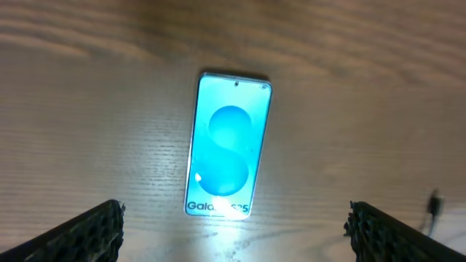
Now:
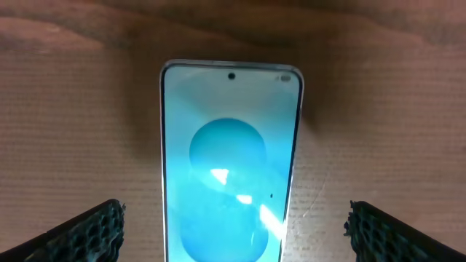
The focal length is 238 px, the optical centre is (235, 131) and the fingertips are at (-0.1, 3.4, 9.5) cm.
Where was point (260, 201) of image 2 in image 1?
[245, 153]
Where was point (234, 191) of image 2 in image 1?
[231, 147]
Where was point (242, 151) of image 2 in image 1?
[238, 124]
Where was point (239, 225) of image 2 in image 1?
[232, 168]
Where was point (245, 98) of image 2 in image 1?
[242, 96]
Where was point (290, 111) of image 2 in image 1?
[264, 105]
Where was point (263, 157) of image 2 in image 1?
[248, 128]
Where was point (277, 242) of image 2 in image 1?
[252, 177]
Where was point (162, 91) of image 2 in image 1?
[198, 88]
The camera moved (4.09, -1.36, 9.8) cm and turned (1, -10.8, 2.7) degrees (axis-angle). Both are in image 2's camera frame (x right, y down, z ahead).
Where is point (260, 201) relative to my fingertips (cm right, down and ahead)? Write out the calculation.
Same point in image 1: (245, 153)
Lens distortion: small
With the camera's turn undone = (245, 153) rotated by (-1, 10.8, -2.7) degrees = (292, 156)
Parallax in y = 156 - 201 = -45 px
Pixels from centre = 156 - 131 = 25 px
Depth = (focal length * move down - pixels from centre * move ahead) / parallax = (238 * (-1.36) - 25 * 9.8) / (-45) = (-323.68 - 245) / (-45) = -568.68 / (-45) = 12.6 cm
Right of the camera = (x - centre x) * depth / focal length = (260 - 235) * 12.6 / 238 = 1.3 cm
Down from the camera = (y - centre y) * depth / focal length = (201 - 131) * 12.6 / 238 = 3.7 cm
Offset = (right, down, depth) - fingertips = (1.3, 3.7, 12.6) - (-0.1, 3.4, 9.5) = (1.4, 0.3, 3.1) cm
Would the fingertips close on that exact spot? no
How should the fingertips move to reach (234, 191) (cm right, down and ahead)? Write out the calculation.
Same point in image 1: (231, 147)
Lens distortion: small
With the camera's turn undone = (231, 147) rotated by (-1, 10.8, -2.7) degrees = (277, 151)
Parallax in x = 277 - 234 = 43 px
Pixels from centre = 277 - 235 = 42 px
Depth = (focal length * move right - pixels from centre * move ahead) / parallax = (238 * 4.09 - 42 * 9.8) / 43 = (973.42 - 411.6) / 43 = 561.82 / 43 = 13.1 cm
Right of the camera = (x - centre x) * depth / focal length = (234 - 235) * 13.1 / 238 = -0.1 cm
Down from the camera = (y - centre y) * depth / focal length = (191 - 131) * 13.1 / 238 = 3.3 cm
Offset = (right, down, depth) - fingertips = (-0.1, 3.3, 13.1) - (-0.1, 3.4, 9.5) = (0.0, -0.1, 3.6) cm
Would the fingertips close on that exact spot? no
